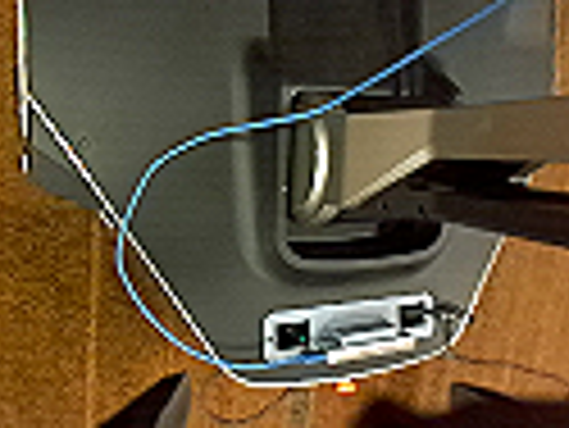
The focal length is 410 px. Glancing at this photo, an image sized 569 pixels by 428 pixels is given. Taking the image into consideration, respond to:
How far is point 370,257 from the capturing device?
46.1cm

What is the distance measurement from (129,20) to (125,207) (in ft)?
0.563

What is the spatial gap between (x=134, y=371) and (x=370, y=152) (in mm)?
606

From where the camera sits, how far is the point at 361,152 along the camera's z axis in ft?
1.079

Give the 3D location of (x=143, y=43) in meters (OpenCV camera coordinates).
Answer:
(-0.131, -0.158, 0.371)

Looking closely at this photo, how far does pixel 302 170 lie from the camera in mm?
375

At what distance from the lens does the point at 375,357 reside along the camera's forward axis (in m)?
0.501

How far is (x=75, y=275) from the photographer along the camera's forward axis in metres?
0.649

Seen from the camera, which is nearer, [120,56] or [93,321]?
[120,56]

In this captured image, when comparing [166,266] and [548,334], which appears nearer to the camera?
[166,266]

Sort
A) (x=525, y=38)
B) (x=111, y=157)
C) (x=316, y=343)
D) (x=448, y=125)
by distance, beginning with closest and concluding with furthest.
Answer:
(x=448, y=125)
(x=111, y=157)
(x=316, y=343)
(x=525, y=38)

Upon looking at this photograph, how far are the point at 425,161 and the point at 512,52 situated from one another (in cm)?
37.0

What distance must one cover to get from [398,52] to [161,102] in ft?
0.952

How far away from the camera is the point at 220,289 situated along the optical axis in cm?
41.6

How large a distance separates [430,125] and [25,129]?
329 mm

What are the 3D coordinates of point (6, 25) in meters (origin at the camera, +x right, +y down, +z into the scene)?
(-0.404, -0.276, 0.565)

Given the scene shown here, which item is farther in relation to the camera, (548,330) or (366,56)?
(548,330)

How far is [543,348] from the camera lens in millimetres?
1132

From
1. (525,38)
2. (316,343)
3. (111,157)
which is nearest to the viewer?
(111,157)

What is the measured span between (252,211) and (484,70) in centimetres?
36.1

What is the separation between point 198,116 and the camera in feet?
1.274

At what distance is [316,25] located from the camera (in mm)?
460

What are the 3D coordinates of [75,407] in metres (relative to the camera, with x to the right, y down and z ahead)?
(-0.360, 0.334, 0.680)
